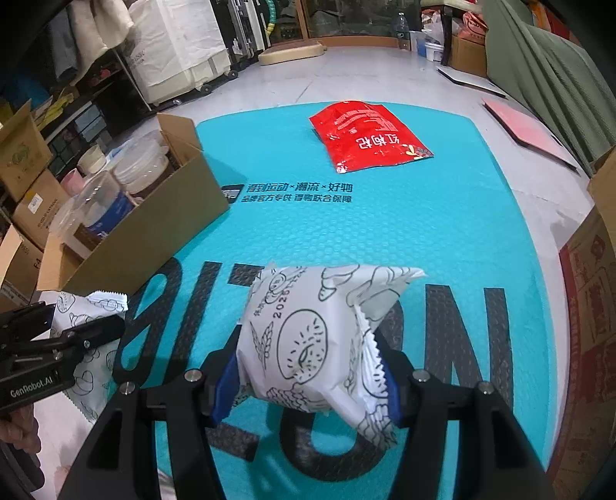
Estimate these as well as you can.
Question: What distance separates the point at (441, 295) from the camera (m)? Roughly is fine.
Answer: ~0.18m

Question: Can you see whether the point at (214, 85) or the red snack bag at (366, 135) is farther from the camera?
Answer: The point at (214, 85)

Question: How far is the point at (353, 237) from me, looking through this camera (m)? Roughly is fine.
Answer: ~0.22m

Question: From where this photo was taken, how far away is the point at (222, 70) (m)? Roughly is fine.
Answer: ~0.78m

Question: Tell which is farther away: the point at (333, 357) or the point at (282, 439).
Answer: The point at (282, 439)

